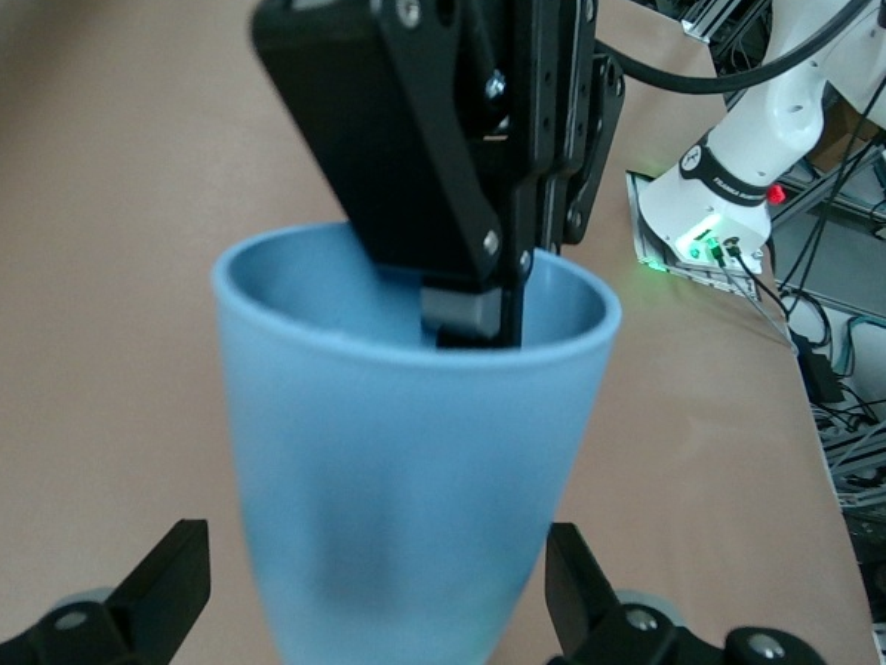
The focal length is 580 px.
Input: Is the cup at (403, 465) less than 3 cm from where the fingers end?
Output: no
